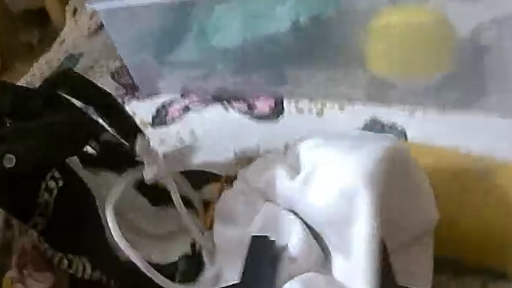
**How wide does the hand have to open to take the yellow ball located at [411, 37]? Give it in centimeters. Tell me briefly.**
4.1 centimeters or so.

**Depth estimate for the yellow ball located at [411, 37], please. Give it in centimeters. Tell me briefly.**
I'd say 20.3 centimeters.

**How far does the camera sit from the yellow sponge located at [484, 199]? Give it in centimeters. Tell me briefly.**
Somewhere near 14.8 centimeters.

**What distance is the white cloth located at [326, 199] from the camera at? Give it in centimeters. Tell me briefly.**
Roughly 11.3 centimeters from the viewpoint.

